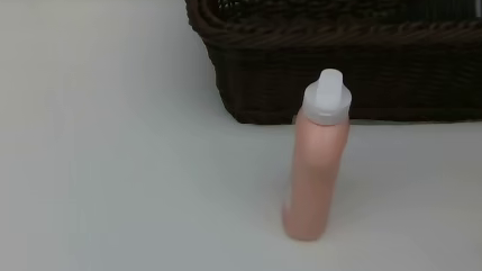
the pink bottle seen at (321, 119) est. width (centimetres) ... 2.7
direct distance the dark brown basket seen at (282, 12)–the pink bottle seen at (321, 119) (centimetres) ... 26.4
